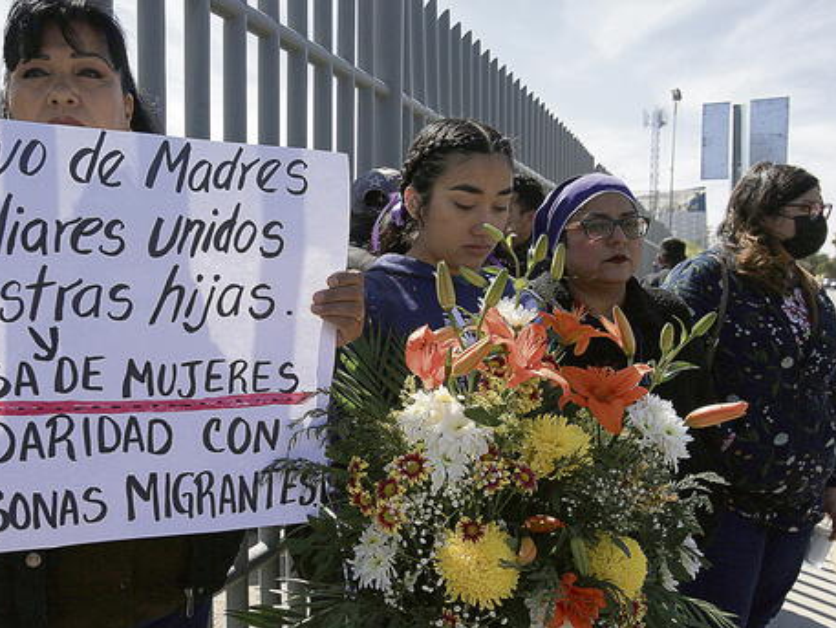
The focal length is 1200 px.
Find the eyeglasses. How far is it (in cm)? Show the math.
Location: (610, 224)
Opposite edges: (566, 227), (648, 226)
Size in the image = √((648 − 566)² + (227 − 226)²) = 82 px
True size ≈ 13.8 cm
Distance from the camera = focal length × true size / size in the image = 1200 × 13.8 / 82 = 202.0 cm
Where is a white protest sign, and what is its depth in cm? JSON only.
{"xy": [41, 332], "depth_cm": 148.9}
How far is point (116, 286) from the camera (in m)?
1.520
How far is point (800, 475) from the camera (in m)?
2.166
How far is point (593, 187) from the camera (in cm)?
203.4
